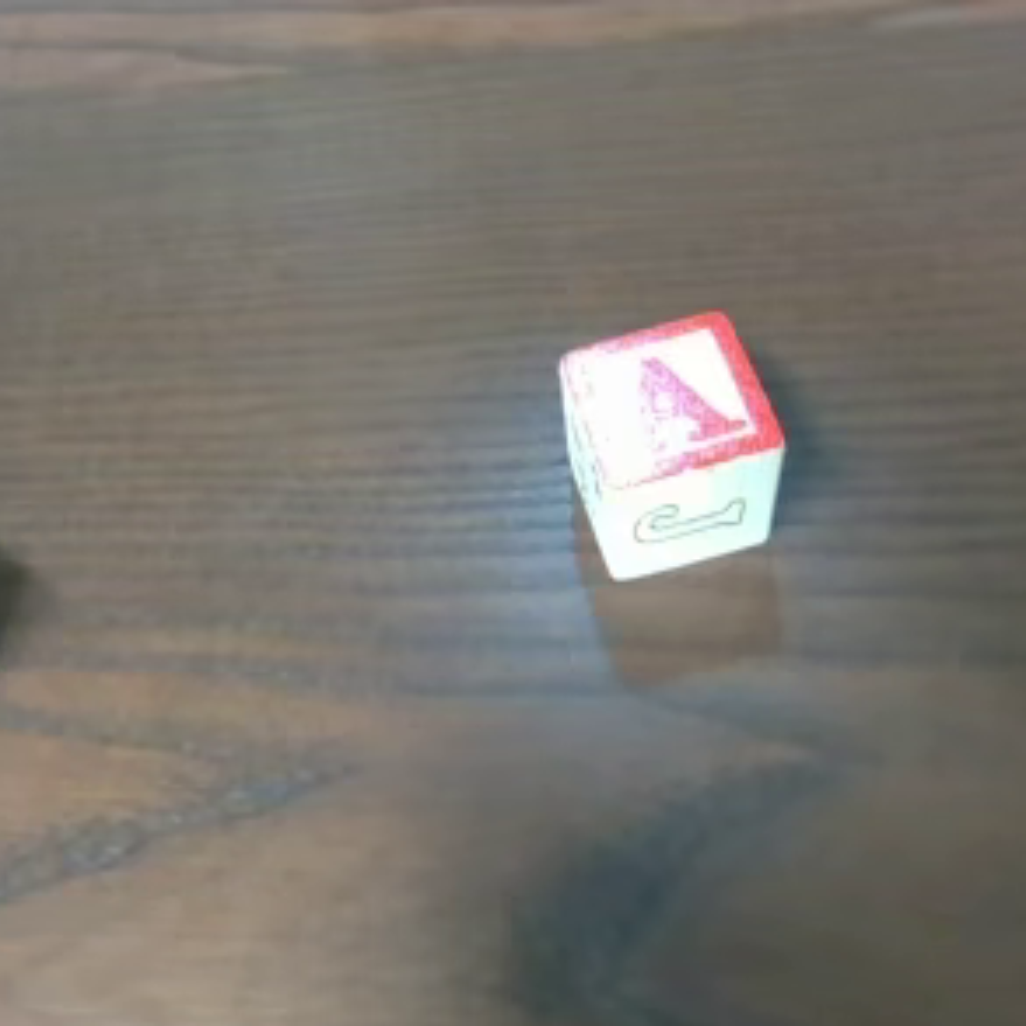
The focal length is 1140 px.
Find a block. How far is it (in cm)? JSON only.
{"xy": [670, 442], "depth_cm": 18.0}
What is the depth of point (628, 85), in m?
0.261
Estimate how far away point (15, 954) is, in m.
0.187
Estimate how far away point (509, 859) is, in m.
0.185
